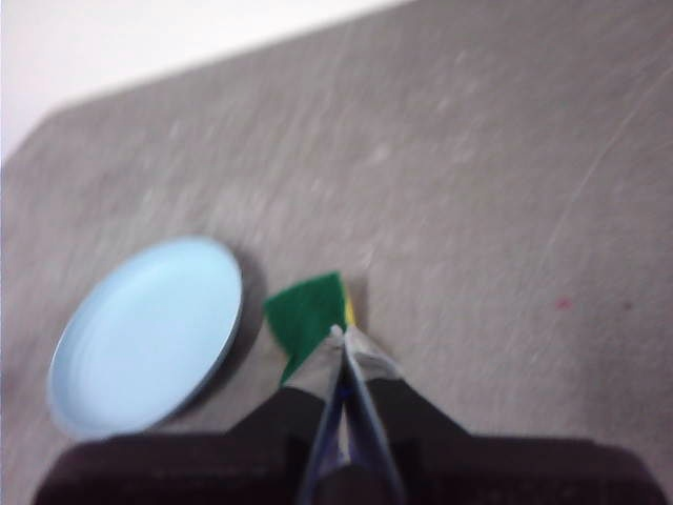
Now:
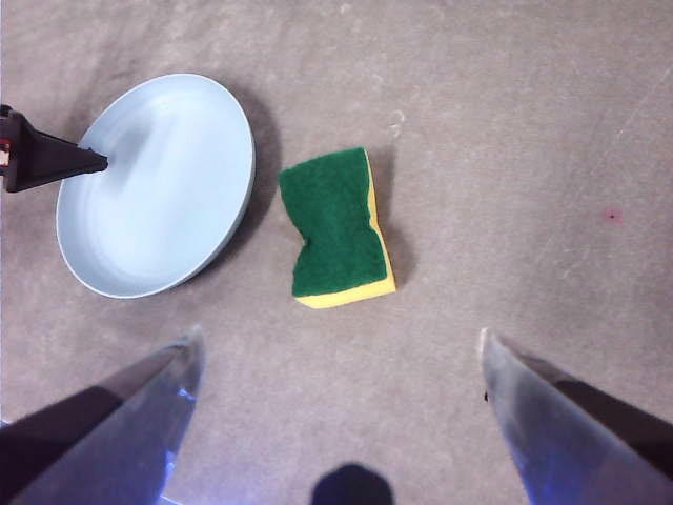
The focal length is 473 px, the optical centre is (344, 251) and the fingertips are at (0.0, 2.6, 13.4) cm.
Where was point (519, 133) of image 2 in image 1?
[469, 251]
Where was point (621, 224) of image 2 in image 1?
[573, 309]
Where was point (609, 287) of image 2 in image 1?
[577, 364]
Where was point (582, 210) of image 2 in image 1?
[536, 303]
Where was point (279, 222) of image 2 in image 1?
[265, 350]
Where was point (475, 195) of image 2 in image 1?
[441, 303]
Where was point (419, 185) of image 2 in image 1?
[391, 301]
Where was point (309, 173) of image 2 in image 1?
[291, 298]
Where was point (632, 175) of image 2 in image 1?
[571, 270]
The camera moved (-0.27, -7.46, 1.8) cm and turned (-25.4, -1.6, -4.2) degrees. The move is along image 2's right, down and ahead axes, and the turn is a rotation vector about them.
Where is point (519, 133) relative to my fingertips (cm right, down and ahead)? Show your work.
Match in image 1: (469, 251)
Lens distortion: small
Without the rotation = (469, 251) rotated by (25.4, 1.6, 4.2) degrees = (505, 37)
Disparity in y = 37 - 133 = -96 px
Pixels from centre = 37 - 251 = -214 px
Depth = (focal length * move down - pixels from centre * move ahead) / disparity = (473 * (-7.46) - (-214) * 1.8) / (-96) = (-3528.58 - (-385.2)) / (-96) = -3143.38 / (-96) = 32.7 cm
Right of the camera = (x - centre x) * depth / focal length = (519 - 344) * 32.7 / 473 = 12.1 cm
Down from the camera = (y - centre y) * depth / focal length = (133 - 251) * 32.7 / 473 = -8.2 cm
From the fingertips = (right, down, depth) - fingertips = (12.1, -8.2, 32.7) - (0.0, 2.6, 13.4) = (12.1, -10.8, 19.3) cm
Between the fingers? no
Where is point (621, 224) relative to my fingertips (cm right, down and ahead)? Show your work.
Match in image 1: (573, 309)
Lens distortion: small
Without the rotation = (573, 309) rotated by (25.4, 1.6, 4.2) degrees = (602, 112)
Disparity in y = 112 - 224 = -112 px
Pixels from centre = 112 - 251 = -139 px
Depth = (focal length * move down - pixels from centre * move ahead) / disparity = (473 * (-7.46) - (-139) * 1.8) / (-112) = (-3528.58 - (-250.2)) / (-112) = -3278.38 / (-112) = 29.3 cm
Right of the camera ~ 17.0 cm
Down from the camera ~ -1.6 cm
From the fingertips = (right, down, depth) - fingertips = (17.0, -1.6, 29.3) - (0.0, 2.6, 13.4) = (17.0, -4.2, 15.9) cm
Between the fingers? no
